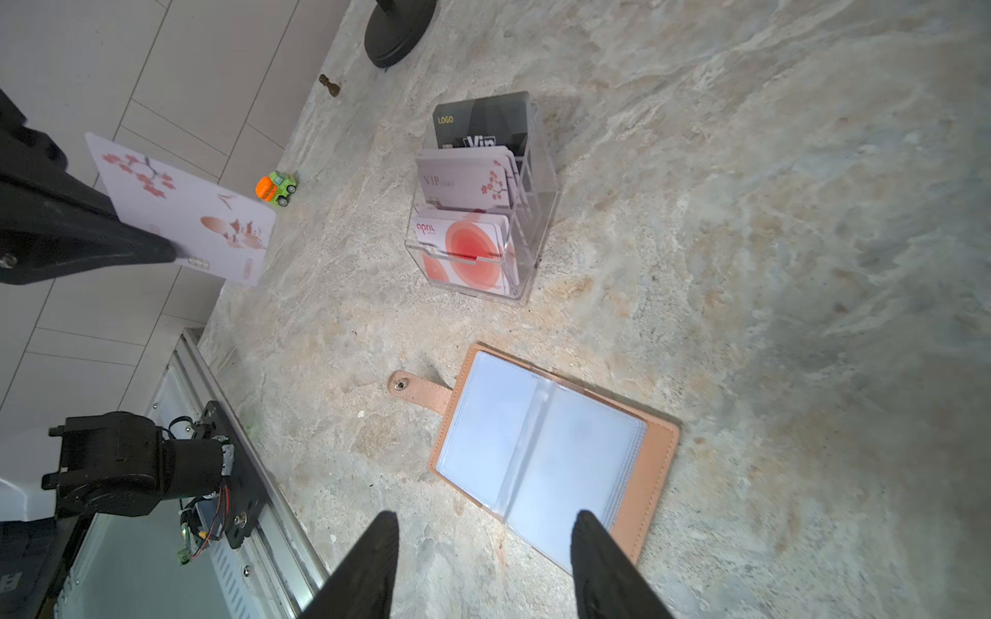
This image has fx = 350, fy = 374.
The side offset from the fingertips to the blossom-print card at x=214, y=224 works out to 139 mm to the left.
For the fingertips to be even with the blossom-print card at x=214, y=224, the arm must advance 120 mm.
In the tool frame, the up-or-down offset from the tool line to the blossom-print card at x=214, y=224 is 53 mm up.
